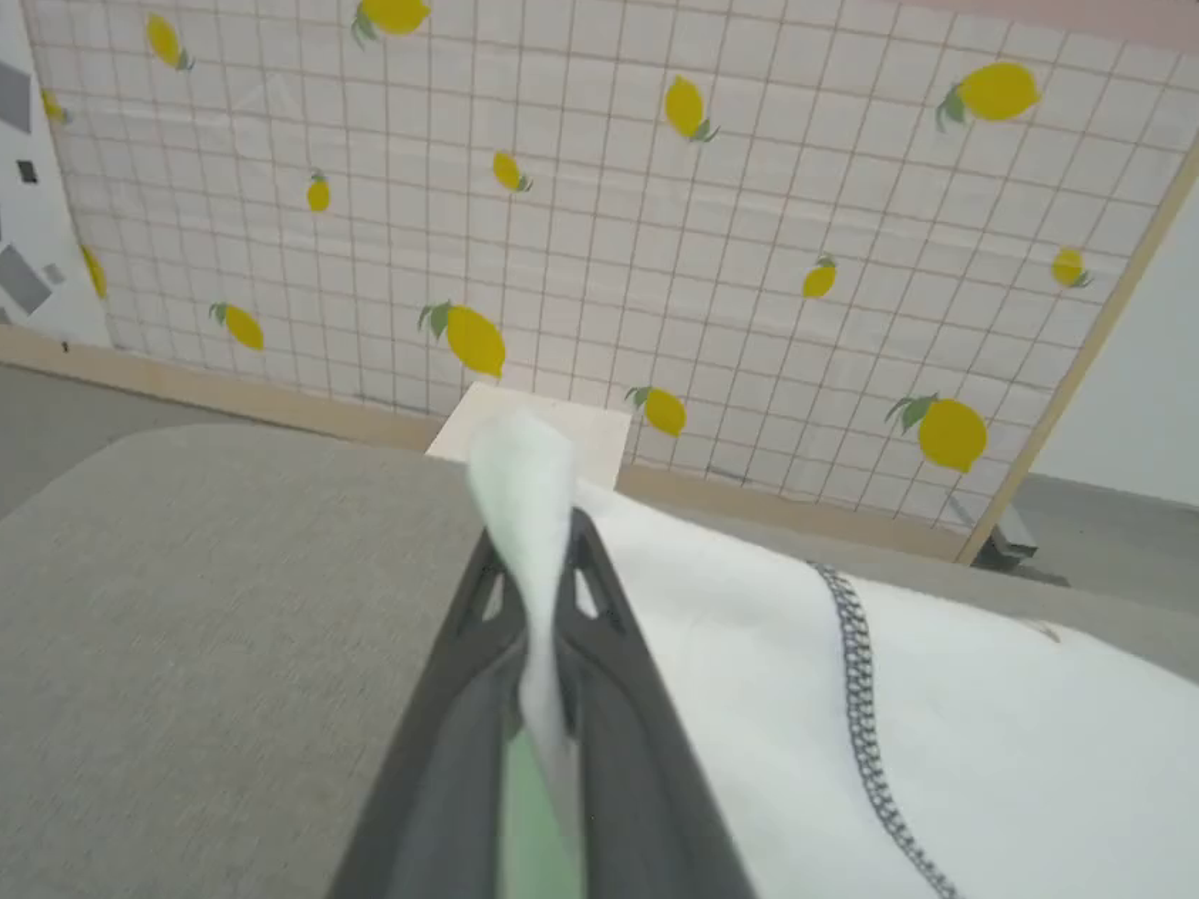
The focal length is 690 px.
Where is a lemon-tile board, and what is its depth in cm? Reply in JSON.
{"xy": [753, 216], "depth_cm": 73.6}
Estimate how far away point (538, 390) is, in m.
0.915
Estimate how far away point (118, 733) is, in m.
0.256
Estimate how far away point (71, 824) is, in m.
0.227
